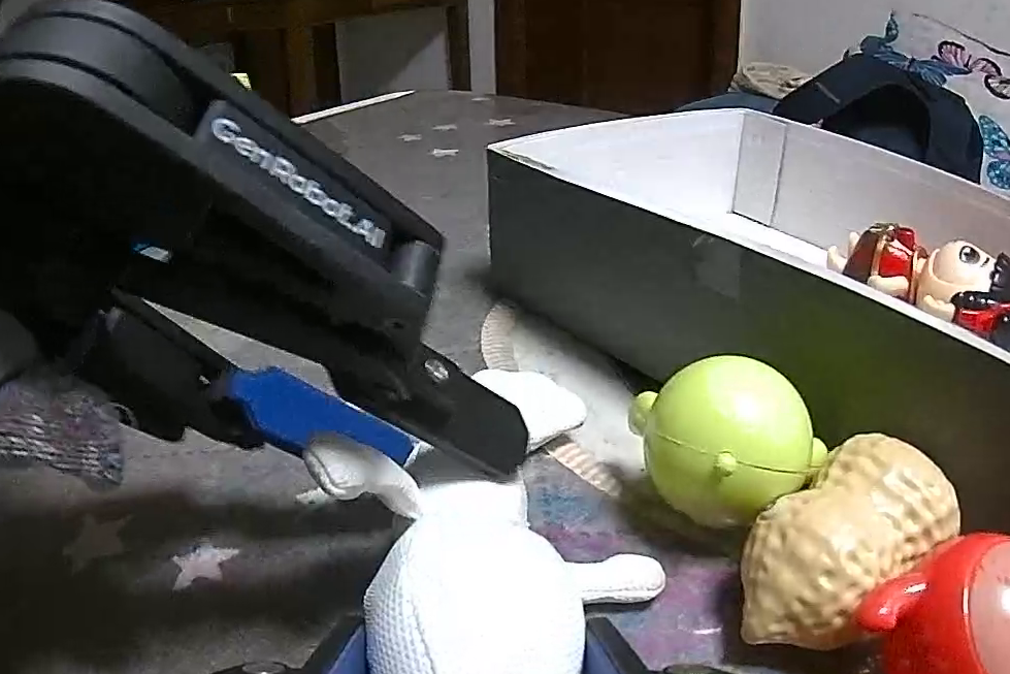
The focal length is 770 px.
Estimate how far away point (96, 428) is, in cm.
12.9
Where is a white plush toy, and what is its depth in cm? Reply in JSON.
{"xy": [470, 604], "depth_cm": 12.2}
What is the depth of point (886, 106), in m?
1.086
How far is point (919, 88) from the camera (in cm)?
102.6
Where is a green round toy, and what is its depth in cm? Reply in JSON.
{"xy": [728, 437], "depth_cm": 19.0}
